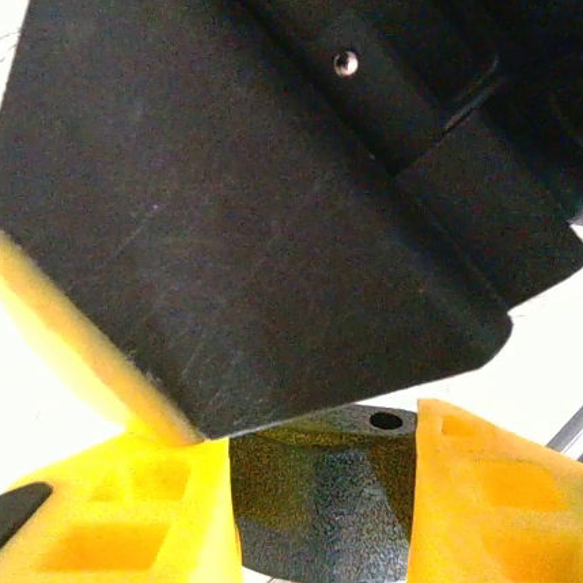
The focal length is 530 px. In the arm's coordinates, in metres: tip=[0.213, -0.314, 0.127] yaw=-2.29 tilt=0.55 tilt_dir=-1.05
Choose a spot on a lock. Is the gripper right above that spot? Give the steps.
Lock: pixel (324, 526)
Going straight down, the gripper lands at: (324, 432)
Offset right in the image: about -0.002 m
Offset up in the image: about -0.010 m
Image right, in the arm's axes = (cos(yaw), sin(yaw)) = (cos(-2.29), sin(-2.29)) = (-0.659, -0.752)
Image up, in the arm's axes = (-sin(yaw), cos(yaw)) = (0.752, -0.659)
Move = offset right * image right + offset up * image up = -0.002 * (-0.659, -0.752) + (-0.010) * (0.752, -0.659) = (-0.006, 0.008) m
Goal = tip + move = (0.213, -0.314) + (-0.006, 0.008) = (0.207, -0.306) m
Length of the move = sqrt((-0.006)^2 + 0.008^2) = 0.010 m
Lined up (within 0.02 m)? 0.010 < 0.02, so yes
